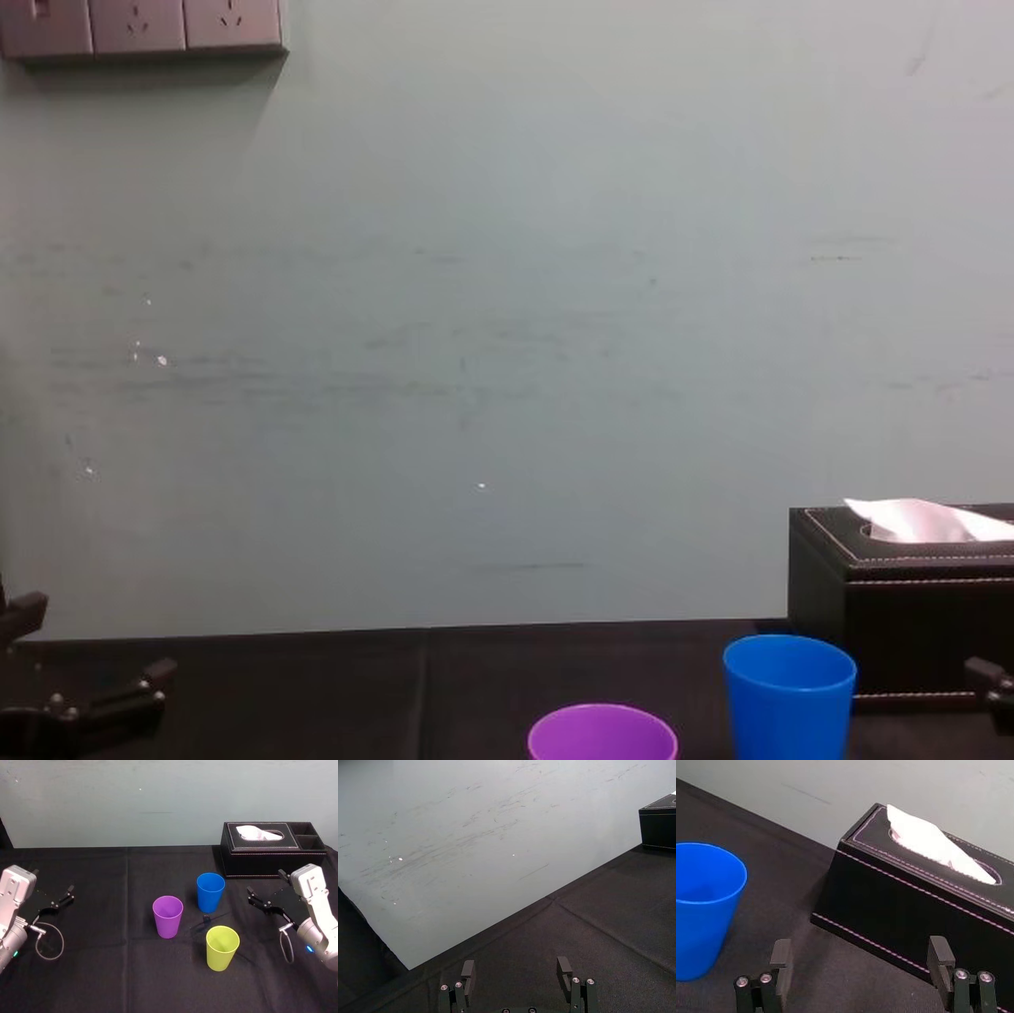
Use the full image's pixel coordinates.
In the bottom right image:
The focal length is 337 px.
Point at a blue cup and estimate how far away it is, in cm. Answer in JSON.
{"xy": [692, 909], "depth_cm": 19.0}
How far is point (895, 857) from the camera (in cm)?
28.5
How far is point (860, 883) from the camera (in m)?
0.289
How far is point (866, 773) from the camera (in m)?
0.665
